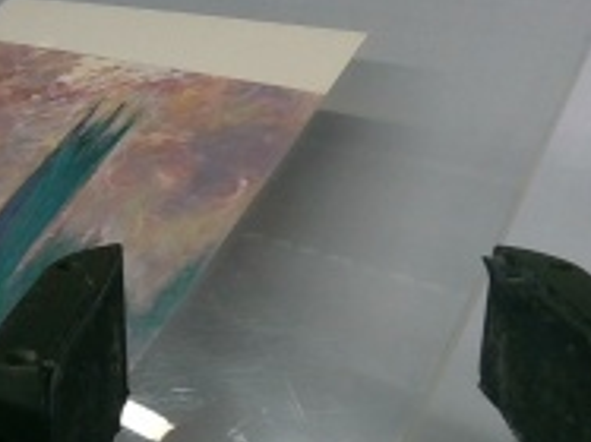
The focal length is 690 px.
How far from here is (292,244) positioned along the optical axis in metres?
0.17

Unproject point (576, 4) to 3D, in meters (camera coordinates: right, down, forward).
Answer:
(0.072, -0.056, 0.184)

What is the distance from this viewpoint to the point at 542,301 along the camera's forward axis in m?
0.09

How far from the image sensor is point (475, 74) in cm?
18.3

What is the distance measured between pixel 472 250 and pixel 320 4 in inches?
3.84

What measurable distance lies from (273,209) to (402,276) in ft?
0.13

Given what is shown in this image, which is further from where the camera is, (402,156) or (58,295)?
(402,156)

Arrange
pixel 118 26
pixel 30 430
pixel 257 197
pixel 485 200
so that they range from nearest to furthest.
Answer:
pixel 30 430
pixel 257 197
pixel 485 200
pixel 118 26

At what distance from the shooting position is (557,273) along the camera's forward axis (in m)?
0.09

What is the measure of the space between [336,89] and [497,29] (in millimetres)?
45

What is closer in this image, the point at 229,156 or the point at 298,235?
the point at 229,156

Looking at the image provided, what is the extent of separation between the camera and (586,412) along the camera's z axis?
7.7cm

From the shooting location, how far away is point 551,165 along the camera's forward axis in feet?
0.53

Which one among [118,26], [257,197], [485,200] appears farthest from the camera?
[118,26]

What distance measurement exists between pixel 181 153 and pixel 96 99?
3.7cm

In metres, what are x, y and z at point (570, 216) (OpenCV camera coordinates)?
(0.060, -0.001, 0.155)

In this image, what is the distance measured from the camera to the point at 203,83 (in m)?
0.16

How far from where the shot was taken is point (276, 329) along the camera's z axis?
0.530 feet

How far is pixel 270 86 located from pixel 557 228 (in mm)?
71

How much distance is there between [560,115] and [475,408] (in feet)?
0.24

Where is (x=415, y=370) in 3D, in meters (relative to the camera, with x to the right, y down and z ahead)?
(0.025, 0.032, 0.147)

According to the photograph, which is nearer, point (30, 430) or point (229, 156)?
point (30, 430)

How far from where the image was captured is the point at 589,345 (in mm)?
76
